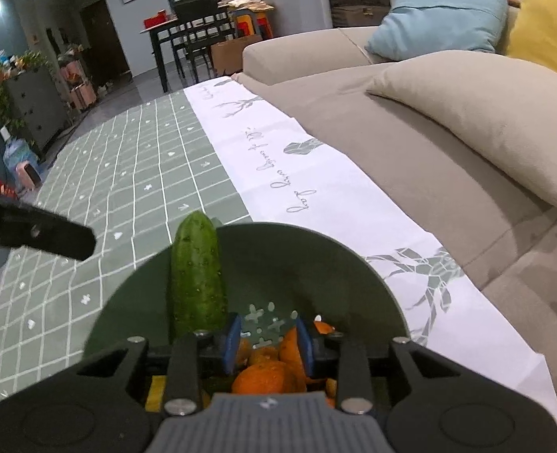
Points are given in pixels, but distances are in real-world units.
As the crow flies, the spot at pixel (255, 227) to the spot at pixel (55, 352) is 0.27 metres.
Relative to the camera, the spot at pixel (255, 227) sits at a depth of 0.21 metres.
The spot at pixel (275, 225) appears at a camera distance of 0.21 metres.
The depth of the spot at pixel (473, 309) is 0.21 metres.
